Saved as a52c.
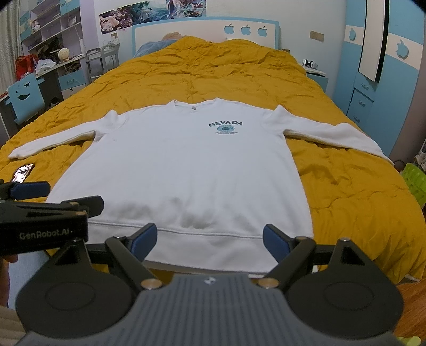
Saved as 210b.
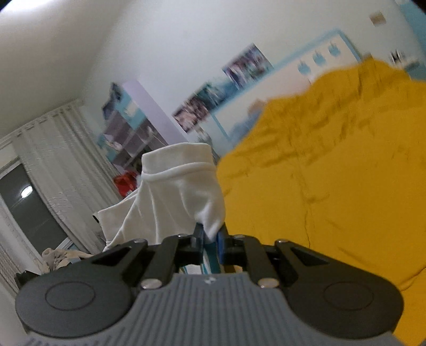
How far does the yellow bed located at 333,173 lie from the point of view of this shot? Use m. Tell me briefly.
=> 0.557 m from the camera.
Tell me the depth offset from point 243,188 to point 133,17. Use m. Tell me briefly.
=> Roughly 0.695 m farther from the camera.
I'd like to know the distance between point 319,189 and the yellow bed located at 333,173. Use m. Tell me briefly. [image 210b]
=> roughly 0.077 m
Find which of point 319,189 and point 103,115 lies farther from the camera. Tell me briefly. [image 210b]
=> The farther one is point 103,115.
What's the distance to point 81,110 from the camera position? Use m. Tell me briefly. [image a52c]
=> The camera is 0.776 m from point 81,110.
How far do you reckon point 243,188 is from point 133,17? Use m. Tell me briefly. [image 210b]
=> Roughly 2.410 m.
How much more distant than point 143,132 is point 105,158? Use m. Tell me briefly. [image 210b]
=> It's 0.626 m farther away.
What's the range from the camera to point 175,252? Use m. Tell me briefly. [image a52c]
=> The depth is 0.266 m.
